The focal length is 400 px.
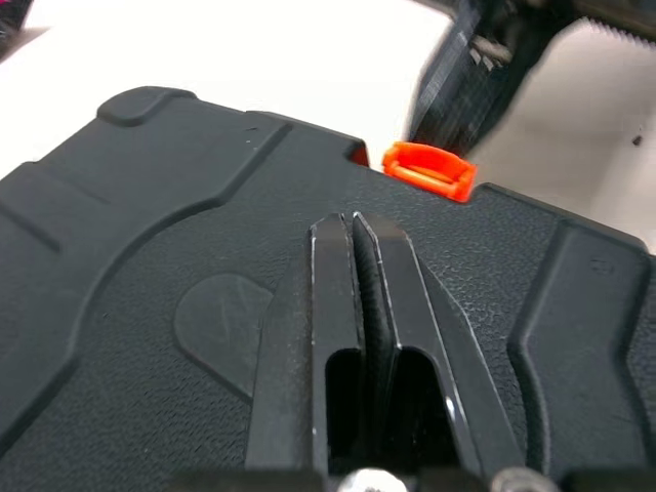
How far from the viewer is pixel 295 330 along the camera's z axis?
0.060 meters

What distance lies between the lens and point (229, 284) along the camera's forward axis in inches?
4.09

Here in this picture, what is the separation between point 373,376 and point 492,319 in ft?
0.149

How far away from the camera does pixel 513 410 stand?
0.083 m

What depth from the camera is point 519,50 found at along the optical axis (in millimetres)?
151

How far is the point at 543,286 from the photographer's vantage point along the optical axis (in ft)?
0.326

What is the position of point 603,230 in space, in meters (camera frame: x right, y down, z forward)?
(0.076, -0.004, 0.109)

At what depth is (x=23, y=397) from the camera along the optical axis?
3.59 inches

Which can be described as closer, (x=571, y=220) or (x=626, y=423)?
(x=626, y=423)

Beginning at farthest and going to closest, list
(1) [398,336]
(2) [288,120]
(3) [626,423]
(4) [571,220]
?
1. (2) [288,120]
2. (4) [571,220]
3. (3) [626,423]
4. (1) [398,336]

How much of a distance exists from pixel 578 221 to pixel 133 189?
137 millimetres

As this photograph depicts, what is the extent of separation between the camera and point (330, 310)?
2.39 inches

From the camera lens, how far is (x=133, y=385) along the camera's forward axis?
0.300 feet

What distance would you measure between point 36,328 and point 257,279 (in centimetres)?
5.9

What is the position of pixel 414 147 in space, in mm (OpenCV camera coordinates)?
(28, -31, 128)

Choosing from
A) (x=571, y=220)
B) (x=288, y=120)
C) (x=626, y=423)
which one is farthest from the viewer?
(x=288, y=120)

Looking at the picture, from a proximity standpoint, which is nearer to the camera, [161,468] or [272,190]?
[161,468]

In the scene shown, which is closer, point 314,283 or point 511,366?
point 314,283

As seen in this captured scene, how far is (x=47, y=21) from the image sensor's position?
1.107 ft

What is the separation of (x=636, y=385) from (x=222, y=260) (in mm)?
101

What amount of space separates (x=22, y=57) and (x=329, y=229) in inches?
14.07

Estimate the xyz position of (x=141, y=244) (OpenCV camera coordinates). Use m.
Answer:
(-0.054, 0.000, 0.117)

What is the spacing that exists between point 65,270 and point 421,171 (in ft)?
0.362
